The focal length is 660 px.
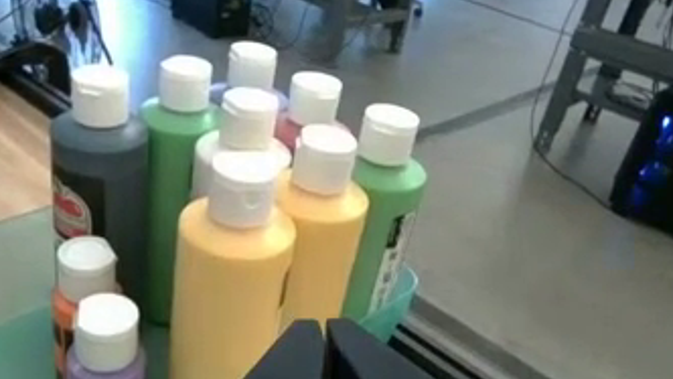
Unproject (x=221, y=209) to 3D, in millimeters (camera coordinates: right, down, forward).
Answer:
(-46, 8, 258)

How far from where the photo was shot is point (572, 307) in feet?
6.746

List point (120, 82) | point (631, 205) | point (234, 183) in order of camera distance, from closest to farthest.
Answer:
point (234, 183)
point (120, 82)
point (631, 205)

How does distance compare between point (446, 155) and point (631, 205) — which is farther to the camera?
point (446, 155)

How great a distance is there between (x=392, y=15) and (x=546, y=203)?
1468 mm

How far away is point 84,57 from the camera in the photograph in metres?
2.517

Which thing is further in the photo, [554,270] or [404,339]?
[554,270]

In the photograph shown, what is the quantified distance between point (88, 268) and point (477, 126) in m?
3.008

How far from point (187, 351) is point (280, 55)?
325.9cm

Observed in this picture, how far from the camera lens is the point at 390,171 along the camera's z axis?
33.0 centimetres

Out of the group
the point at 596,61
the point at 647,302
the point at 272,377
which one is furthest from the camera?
the point at 596,61

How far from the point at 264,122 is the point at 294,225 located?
0.062m

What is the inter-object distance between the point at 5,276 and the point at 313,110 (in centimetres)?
20.2

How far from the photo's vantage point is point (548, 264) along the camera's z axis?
7.359ft

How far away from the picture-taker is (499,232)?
2375mm

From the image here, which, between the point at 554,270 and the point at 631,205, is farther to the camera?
the point at 631,205

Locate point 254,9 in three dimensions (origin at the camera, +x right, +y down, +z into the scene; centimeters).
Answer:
(-45.8, -97.8, 363.8)

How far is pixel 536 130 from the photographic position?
327.1 centimetres

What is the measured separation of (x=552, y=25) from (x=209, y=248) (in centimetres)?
492.7

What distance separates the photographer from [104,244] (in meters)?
0.300

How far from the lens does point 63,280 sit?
0.290 meters

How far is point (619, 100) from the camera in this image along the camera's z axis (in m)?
2.946

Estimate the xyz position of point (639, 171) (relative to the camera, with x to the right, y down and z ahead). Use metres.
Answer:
(1.128, -0.063, 2.589)
